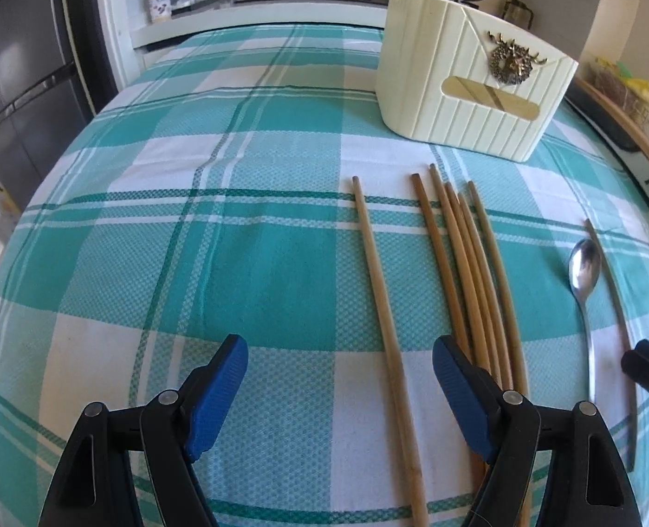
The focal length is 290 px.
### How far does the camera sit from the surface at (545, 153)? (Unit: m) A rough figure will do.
About 0.24 m.

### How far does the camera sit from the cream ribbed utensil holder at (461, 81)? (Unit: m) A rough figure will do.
About 0.16 m.

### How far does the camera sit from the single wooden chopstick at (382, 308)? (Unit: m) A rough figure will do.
About 0.14 m.

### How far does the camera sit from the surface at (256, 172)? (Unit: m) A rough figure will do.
About 0.18 m.

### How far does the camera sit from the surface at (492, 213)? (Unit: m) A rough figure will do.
About 0.18 m.

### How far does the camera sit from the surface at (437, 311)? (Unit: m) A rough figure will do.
About 0.14 m.

